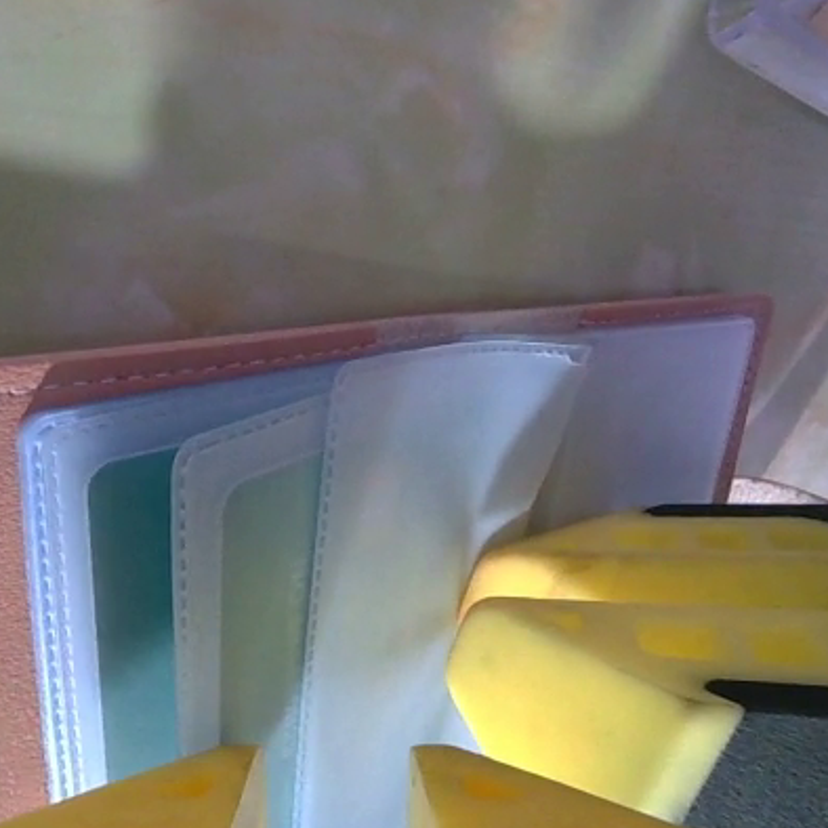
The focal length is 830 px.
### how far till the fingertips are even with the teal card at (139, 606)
The along-axis distance from the fingertips to the teal card at (139, 606) works out to 6mm.

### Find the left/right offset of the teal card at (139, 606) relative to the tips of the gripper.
Compared with the fingertips, the teal card at (139, 606) sits off to the side by 23mm left.

